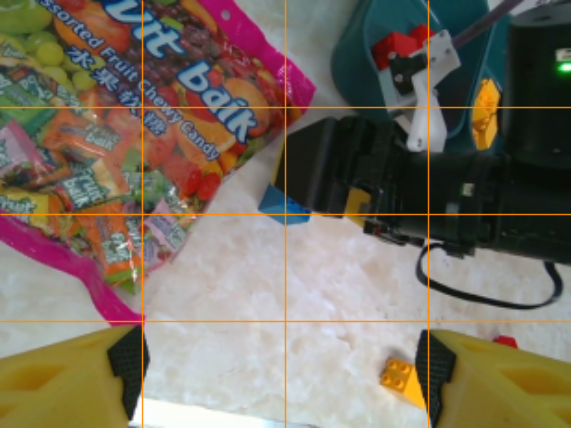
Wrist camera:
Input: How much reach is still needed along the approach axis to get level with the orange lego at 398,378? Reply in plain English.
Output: The along-axis distance from the fingertips to the orange lego at 398,378 works out to 7.2 inches.
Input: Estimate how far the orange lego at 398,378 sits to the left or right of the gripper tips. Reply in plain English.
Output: The sideways correction needed to align the end effector with the orange lego at 398,378 is 4.7 inches to the right.
